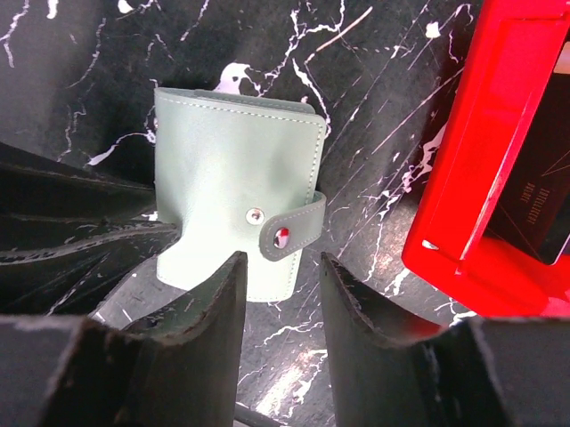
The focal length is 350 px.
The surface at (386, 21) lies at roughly 0.15 m from the camera.
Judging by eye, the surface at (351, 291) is 0.10 m from the camera.
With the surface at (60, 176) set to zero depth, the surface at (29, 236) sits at -0.03 m.
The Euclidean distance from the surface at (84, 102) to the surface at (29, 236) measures 0.09 m.
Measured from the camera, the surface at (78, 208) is 0.15 m away.
